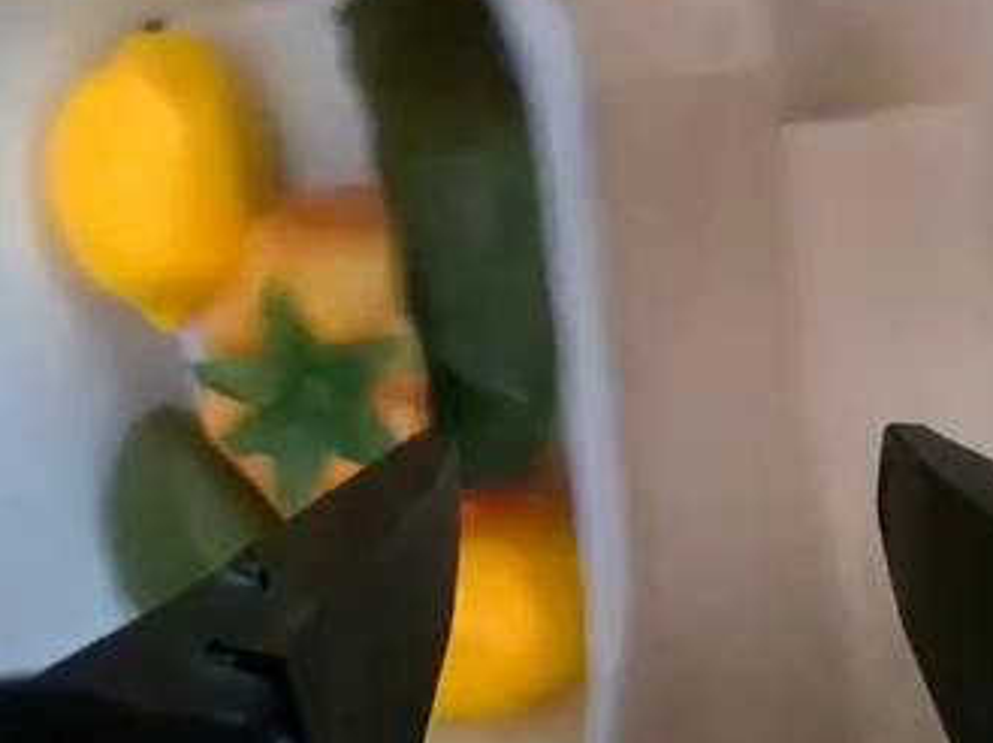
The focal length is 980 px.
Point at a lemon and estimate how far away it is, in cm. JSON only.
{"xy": [158, 155], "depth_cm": 21.8}
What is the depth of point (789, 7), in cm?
22.4
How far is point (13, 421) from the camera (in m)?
0.224
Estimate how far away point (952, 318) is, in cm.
22.9
